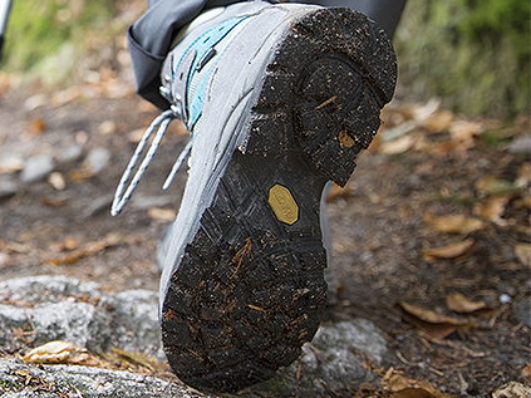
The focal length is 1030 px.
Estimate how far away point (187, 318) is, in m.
0.781
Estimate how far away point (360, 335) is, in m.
0.941
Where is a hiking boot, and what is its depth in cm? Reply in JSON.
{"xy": [261, 178], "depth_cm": 77.9}
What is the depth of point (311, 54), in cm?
77.3
